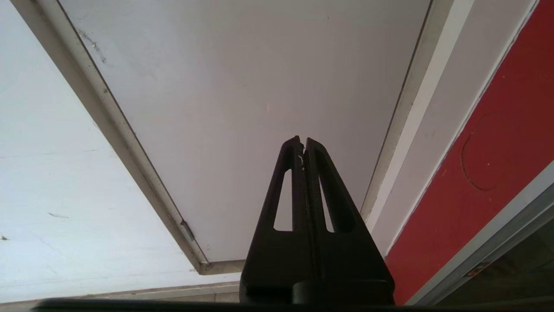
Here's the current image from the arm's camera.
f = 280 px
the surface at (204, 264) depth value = 100.3 cm
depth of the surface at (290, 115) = 53.2 cm
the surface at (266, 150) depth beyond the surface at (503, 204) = 13.8 cm
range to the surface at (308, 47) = 43.4 cm
